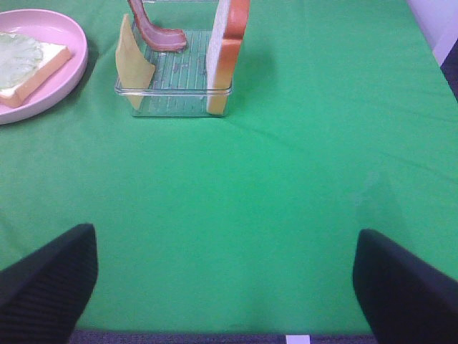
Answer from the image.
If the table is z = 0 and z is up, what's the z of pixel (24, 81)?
2.4 cm
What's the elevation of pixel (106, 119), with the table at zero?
0.0 cm
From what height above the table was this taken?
32.7 cm
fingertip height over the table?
21.0 cm
